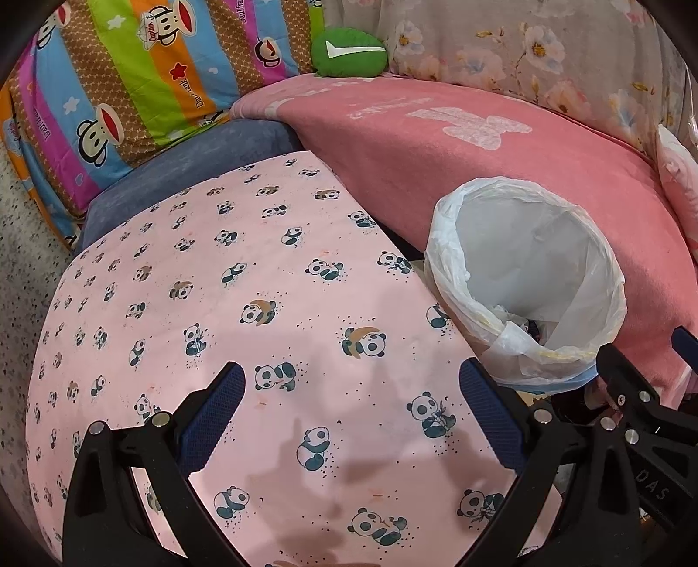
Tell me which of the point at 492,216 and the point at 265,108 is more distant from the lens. The point at 265,108.
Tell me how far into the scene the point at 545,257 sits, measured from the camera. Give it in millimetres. About 326 mm.
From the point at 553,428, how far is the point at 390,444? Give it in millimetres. About 127 mm.
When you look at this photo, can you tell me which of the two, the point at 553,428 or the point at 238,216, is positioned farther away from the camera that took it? The point at 238,216.
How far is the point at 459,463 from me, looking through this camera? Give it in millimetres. About 141 mm.
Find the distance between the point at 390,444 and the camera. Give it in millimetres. About 158 mm.
